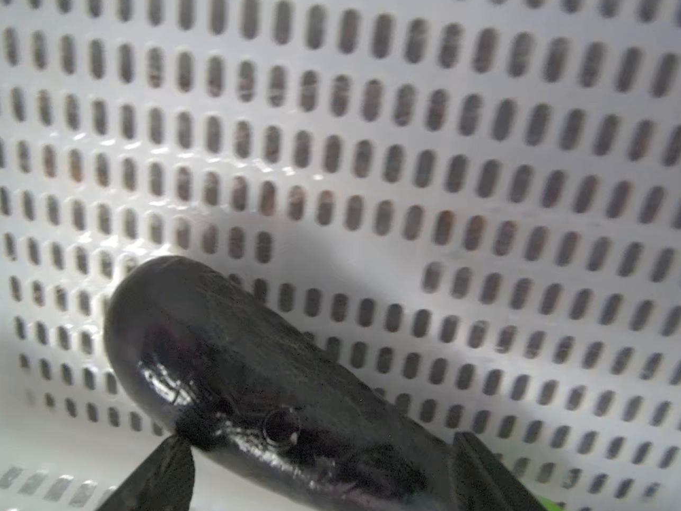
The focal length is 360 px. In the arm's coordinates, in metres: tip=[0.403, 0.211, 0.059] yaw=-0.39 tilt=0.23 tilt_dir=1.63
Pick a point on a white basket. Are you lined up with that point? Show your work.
White basket: pixel (373, 90)
Going straight down, the gripper lands at: (318, 460)
Offset right in the image ~ 0.013 m
Offset up in the image ~ 0.091 m
Image right, in the arm's axes = (cos(yaw), sin(yaw)) = (cos(-0.39), sin(-0.39)) = (0.925, -0.380)
Image up, in the arm's axes = (-sin(yaw), cos(yaw)) = (0.380, 0.925)
Move = offset right * image right + offset up * image up = 0.013 * (0.925, -0.380) + 0.091 * (0.380, 0.925) = (0.047, 0.079) m
Target = tip + move = (0.403, 0.211) + (0.047, 0.079) = (0.450, 0.290) m
Length of the move = sqrt(0.047**2 + 0.079**2) = 0.092 m
Lined up (within 0.02 m)? 0.092 >= 0.02, so no
